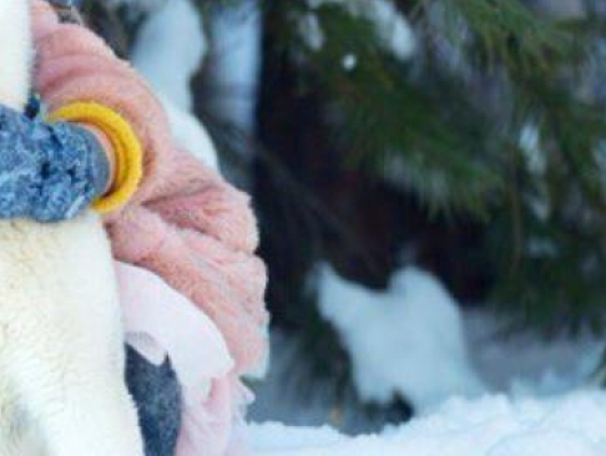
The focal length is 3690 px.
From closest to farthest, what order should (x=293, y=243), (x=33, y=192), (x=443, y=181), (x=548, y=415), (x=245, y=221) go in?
(x=33, y=192) → (x=245, y=221) → (x=548, y=415) → (x=443, y=181) → (x=293, y=243)

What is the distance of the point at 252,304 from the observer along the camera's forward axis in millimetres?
6321

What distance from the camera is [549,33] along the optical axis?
8.40 meters

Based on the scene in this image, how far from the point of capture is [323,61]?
9.14 meters

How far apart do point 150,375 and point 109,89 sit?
0.49 metres

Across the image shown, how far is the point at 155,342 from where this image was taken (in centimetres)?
587

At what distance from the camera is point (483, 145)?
32.5 ft

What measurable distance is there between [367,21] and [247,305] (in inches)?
114

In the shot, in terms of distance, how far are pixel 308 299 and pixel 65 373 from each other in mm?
5341

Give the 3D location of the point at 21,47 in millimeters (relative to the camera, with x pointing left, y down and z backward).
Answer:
(416, -266, -5457)

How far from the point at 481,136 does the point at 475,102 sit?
0.25 m

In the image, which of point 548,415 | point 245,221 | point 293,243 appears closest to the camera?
point 245,221

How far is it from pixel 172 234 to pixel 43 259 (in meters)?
0.80

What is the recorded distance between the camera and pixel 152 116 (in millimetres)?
5730

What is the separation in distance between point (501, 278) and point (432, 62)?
2.17 ft

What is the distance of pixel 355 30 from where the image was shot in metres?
9.01

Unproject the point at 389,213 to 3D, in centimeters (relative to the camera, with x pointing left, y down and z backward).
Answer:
(-30, -5, -1290)

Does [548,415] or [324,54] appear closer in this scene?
[548,415]

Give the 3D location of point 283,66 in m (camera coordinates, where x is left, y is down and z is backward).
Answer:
(0.06, -0.50, -11.53)

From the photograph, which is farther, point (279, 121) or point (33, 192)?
point (279, 121)

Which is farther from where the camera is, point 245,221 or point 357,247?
point 357,247

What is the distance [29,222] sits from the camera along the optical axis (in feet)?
17.1

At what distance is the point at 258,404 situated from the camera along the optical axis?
11.1m
